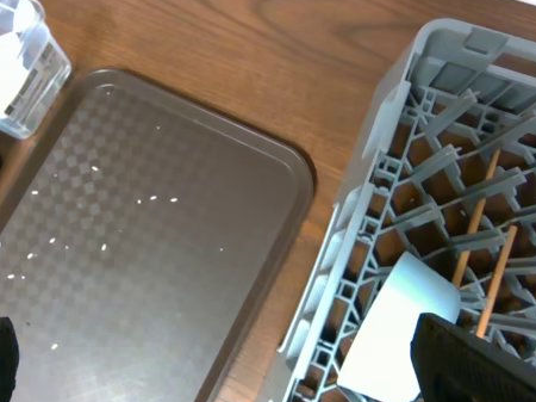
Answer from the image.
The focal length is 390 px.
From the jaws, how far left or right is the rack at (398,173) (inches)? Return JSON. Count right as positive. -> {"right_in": 7.2}
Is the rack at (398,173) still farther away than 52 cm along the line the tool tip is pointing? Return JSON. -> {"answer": false}
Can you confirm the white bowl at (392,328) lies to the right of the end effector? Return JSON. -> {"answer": true}
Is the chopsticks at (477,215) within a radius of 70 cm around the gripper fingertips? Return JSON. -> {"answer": true}
